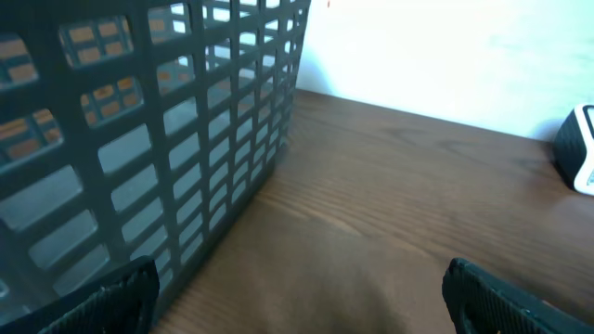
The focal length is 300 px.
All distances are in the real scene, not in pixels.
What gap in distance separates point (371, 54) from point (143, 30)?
510mm

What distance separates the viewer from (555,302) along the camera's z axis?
10.78 inches

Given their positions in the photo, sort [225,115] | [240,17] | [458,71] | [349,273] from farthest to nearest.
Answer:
[458,71]
[349,273]
[225,115]
[240,17]

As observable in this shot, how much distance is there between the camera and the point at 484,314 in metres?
0.077

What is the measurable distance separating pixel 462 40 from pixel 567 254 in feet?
1.153

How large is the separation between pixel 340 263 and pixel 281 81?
18.5 cm

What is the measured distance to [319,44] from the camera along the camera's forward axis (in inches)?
23.17

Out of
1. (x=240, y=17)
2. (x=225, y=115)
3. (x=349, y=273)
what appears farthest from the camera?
(x=349, y=273)

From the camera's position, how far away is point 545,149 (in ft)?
1.670

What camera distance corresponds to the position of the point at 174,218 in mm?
188

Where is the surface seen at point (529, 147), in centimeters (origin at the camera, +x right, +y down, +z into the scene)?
(39.5, -3.4, 51.1)

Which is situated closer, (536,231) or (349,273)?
(349,273)

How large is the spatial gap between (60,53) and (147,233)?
102 millimetres

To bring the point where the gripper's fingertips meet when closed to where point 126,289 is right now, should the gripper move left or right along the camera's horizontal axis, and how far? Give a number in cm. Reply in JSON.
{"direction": "left", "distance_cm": 4.7}

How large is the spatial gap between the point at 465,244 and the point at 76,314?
35.0cm

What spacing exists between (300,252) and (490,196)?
0.902 ft

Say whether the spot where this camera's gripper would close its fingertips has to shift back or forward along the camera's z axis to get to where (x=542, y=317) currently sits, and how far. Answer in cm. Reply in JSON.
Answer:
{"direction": "back", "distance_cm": 3.6}

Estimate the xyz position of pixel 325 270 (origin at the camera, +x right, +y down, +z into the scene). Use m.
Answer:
(0.025, 0.097, 0.285)

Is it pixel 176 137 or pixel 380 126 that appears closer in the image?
pixel 176 137

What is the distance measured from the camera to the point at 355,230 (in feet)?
1.081

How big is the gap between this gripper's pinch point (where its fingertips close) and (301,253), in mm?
210

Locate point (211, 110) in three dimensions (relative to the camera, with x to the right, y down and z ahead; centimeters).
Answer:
(-5.4, -3.5, 18.6)

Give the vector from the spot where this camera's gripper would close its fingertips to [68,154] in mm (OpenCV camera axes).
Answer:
(-81, -38, 10)

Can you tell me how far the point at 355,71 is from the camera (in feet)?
1.939

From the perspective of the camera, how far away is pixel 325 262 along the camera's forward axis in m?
0.293

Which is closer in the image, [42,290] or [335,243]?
[42,290]

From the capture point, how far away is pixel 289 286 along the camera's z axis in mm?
269
